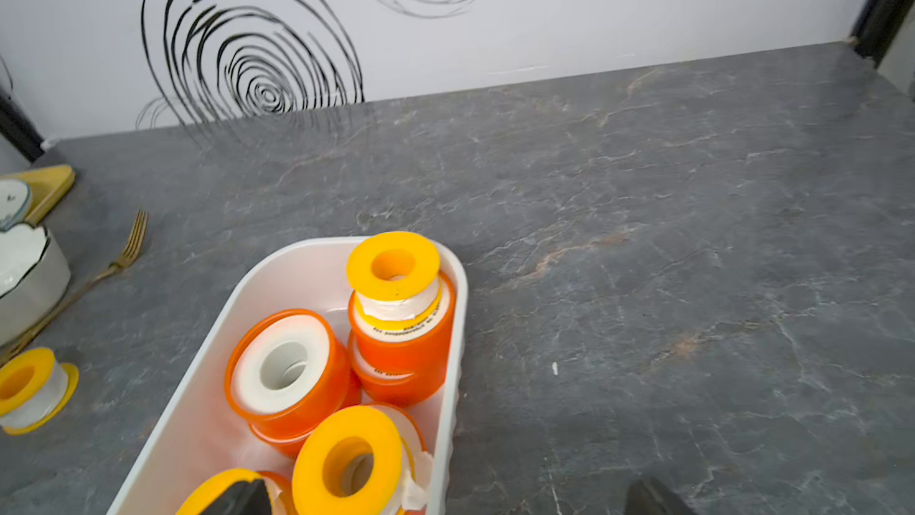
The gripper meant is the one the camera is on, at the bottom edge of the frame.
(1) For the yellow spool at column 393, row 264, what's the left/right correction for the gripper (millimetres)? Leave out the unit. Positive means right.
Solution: -36
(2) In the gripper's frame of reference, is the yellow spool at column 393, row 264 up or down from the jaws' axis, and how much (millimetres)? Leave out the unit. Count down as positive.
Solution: 35
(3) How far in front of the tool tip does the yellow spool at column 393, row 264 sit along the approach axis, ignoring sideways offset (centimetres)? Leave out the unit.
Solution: 18.0
